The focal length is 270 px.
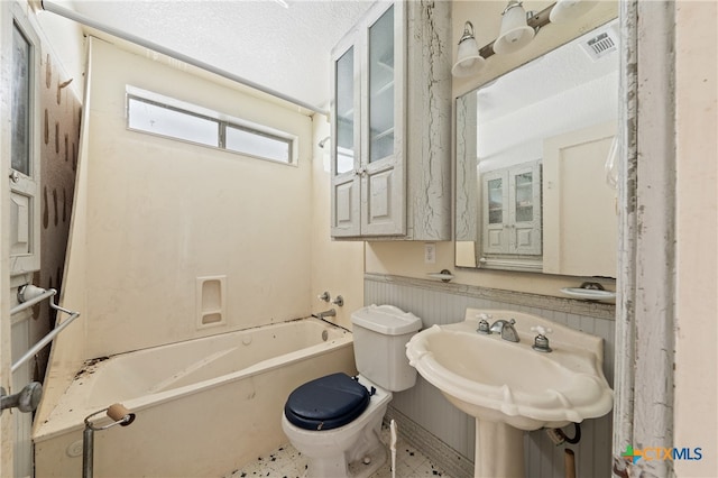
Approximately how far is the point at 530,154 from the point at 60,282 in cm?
244

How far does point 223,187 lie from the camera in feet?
7.16

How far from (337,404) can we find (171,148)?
2.01 m

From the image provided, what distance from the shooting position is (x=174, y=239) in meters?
1.99

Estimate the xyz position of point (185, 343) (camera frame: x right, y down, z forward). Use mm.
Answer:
(-1261, 763, 2000)

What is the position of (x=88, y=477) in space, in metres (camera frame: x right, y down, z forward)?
(-0.95, 0.84, 0.96)

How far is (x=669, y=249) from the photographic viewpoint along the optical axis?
0.28 metres

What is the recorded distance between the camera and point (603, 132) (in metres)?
0.98

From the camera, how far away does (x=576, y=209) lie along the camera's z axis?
41.3 inches

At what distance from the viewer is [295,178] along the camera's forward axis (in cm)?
256

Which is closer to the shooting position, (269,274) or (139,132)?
(139,132)

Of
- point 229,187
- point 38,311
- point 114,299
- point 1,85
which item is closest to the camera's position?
point 1,85

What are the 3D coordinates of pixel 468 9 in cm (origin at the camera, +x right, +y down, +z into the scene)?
(55, -115, 138)

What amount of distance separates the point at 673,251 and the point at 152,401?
1.74 metres

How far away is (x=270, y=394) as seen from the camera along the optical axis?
5.13 feet

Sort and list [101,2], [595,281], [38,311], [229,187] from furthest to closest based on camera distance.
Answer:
[229,187] → [101,2] → [38,311] → [595,281]

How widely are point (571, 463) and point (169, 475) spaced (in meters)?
1.68

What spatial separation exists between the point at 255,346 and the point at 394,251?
1416mm

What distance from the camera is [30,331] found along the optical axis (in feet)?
3.64

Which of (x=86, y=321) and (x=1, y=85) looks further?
(x=86, y=321)

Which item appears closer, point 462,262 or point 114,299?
point 462,262

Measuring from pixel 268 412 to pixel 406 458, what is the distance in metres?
0.82

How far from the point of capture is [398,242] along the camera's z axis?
1.75 meters
